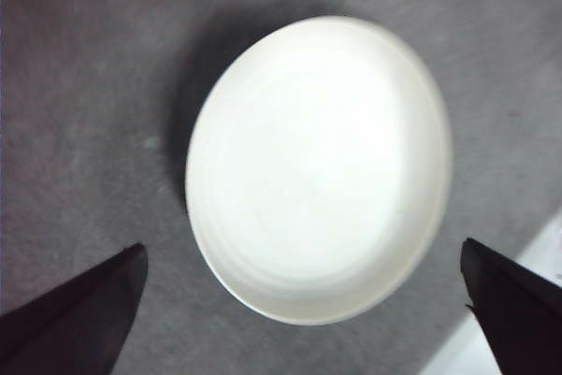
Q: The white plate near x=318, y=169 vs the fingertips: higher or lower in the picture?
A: higher
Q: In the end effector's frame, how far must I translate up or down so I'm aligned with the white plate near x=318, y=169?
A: 2.0 in down
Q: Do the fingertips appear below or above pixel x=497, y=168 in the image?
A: below
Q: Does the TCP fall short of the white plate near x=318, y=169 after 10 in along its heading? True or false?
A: false
